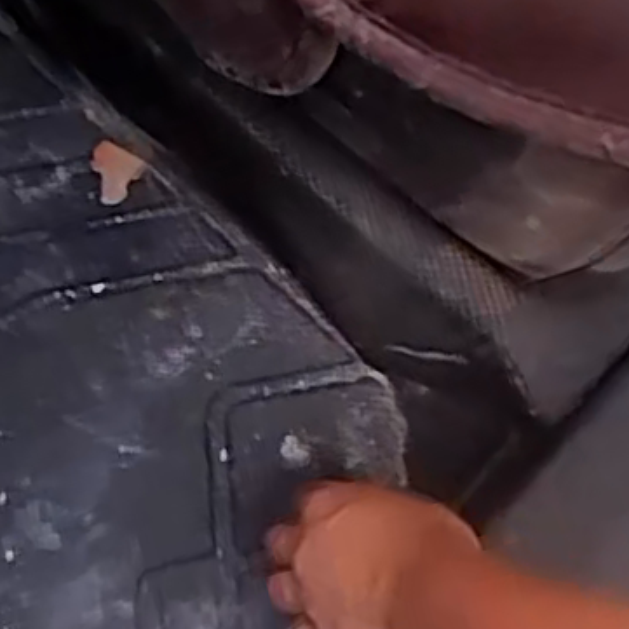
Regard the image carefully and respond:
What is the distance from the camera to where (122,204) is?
2.134 feet

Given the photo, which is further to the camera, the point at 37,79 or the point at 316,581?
the point at 37,79

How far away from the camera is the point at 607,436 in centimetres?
51.9

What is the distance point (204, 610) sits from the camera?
2.011 feet

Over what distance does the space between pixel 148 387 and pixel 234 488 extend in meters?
0.08

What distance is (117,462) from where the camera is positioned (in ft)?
2.03

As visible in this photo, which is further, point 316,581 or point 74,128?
point 74,128

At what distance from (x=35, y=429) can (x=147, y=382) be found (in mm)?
72

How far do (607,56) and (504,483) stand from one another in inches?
12.60

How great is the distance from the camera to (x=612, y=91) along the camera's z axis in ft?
0.90

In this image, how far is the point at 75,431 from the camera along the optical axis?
0.62 metres

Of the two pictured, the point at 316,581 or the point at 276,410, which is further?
the point at 276,410

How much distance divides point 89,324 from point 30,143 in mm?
127

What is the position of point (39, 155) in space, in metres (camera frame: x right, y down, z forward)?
(-0.177, -0.102, 0.657)

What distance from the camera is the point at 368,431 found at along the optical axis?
639 mm

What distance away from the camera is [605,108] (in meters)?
0.28

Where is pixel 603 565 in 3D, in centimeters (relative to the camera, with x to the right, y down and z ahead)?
(13.5, 11.7, 49.6)

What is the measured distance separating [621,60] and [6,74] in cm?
48.3

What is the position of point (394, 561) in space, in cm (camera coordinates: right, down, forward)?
(3.3, 10.1, 43.1)

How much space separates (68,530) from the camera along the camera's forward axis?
61.3cm

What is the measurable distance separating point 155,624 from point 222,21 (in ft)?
1.26
